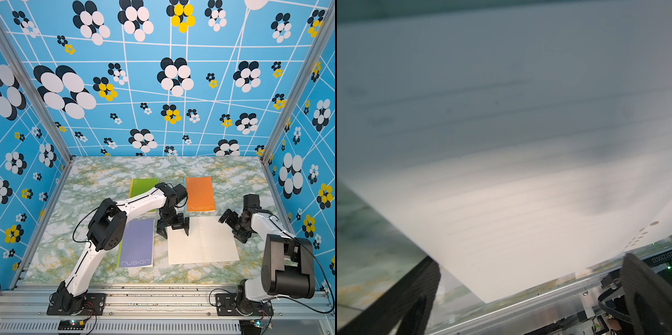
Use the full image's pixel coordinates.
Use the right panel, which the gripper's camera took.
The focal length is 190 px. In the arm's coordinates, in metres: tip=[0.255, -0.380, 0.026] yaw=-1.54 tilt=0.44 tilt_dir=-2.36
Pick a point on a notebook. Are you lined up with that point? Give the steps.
Notebook: pixel (510, 145)
Where the gripper would land: (519, 243)
Error right in the image ~ -0.001 m
Error up in the image ~ 0.065 m
Image right, in the arm's axes = (cos(yaw), sin(yaw)) = (cos(-1.54), sin(-1.54)) = (0.031, -1.000)
Image up, in the arm's axes = (-sin(yaw), cos(yaw)) = (1.000, 0.031)
Move = error right * image right + error up * image up = -0.001 * (0.031, -1.000) + 0.065 * (1.000, 0.031) = (0.065, 0.003) m
Goal = tip + move = (0.255, -0.380) + (0.065, 0.003) = (0.320, -0.377) m
Distance to move = sqrt(0.065**2 + 0.003**2) = 0.065 m
Lined up (within 0.02 m)? 0.065 >= 0.02, so no
